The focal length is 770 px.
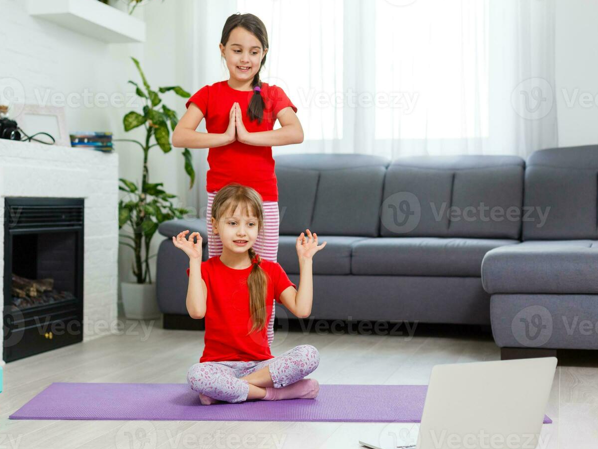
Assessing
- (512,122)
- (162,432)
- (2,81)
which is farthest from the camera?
(512,122)

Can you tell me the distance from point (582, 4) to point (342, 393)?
2804 millimetres

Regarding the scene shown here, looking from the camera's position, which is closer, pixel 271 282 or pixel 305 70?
pixel 271 282

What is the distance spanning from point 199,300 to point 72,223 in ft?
4.81

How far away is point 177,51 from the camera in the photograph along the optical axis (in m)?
4.86

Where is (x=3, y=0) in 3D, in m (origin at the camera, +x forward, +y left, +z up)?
(3.41, 1.30, 0.99)

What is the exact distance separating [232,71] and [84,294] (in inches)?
65.3

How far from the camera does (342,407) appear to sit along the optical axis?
2317 millimetres

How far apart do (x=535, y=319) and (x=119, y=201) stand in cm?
243

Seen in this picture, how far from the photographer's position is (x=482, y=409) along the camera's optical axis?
1837 mm

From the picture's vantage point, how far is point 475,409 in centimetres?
183

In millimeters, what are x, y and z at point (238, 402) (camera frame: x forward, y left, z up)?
(2362, 187, -545)

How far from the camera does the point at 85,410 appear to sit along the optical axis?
2.30 meters

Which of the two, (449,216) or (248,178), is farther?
(449,216)

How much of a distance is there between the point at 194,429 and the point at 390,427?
541mm

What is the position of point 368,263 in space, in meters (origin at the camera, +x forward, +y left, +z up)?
(3.64, -0.33, -0.19)

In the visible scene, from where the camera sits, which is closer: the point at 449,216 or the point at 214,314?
the point at 214,314

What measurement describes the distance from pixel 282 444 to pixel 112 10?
108 inches

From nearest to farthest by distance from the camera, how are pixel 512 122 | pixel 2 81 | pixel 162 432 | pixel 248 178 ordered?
pixel 162 432 < pixel 248 178 < pixel 2 81 < pixel 512 122

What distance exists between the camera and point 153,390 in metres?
2.58

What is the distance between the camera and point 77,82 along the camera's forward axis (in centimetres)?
403

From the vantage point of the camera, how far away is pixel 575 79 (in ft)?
13.8

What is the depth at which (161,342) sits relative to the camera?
3549 mm
